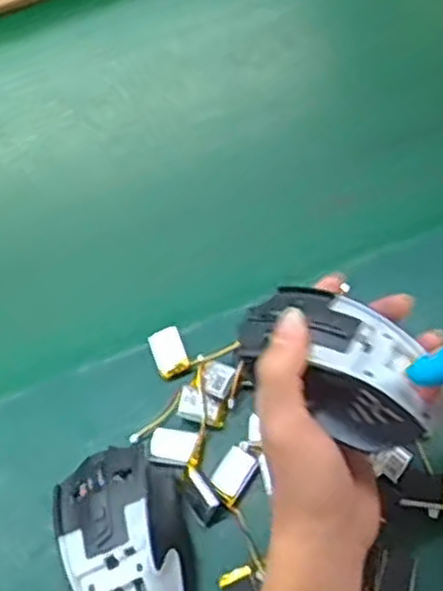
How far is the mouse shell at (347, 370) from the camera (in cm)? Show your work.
Endpoints: (263, 301), (428, 438)
Real span ≈ 11.3 cm
Apparent span = √((428 - 263)² + (438 - 301)²) = 214 px
Focal length ≈ 750 px
Depth = focal length · real span / apparent span = 750 · 11.3 / 214 = 39.6 cm
